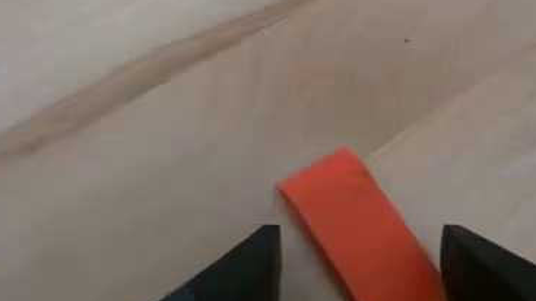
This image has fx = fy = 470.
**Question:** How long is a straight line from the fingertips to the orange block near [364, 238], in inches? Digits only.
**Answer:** 0.1

